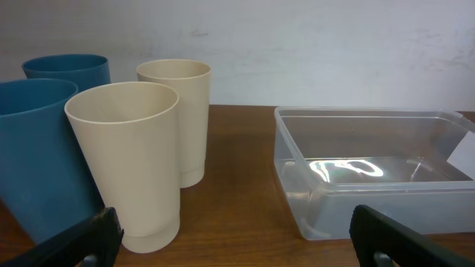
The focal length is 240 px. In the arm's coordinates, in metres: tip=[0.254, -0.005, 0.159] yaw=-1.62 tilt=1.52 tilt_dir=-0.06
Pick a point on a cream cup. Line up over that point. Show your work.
Cream cup: at (133, 163)
Spot straight below the gripper: below the image
Error right in the image ≈ -0.079 m
Error up in the image ≈ 0.088 m
Image right, in the arm's axes = (cos(yaw), sin(yaw)) = (cos(-1.62), sin(-1.62)) = (-0.049, -0.999)
Image up, in the arm's axes = (-sin(yaw), cos(yaw)) = (0.999, -0.049)
Move = error right × image right + error up × image up = -0.079 × (-0.049, -0.999) + 0.088 × (0.999, -0.049) = (0.092, 0.075) m
Goal = tip + move = (0.254, -0.005) + (0.092, 0.075) = (0.346, 0.070) m
Length of the move = √(0.092² + 0.075²) = 0.119 m
Already lined up (within 0.02 m)? 0.119 ≥ 0.02, so no
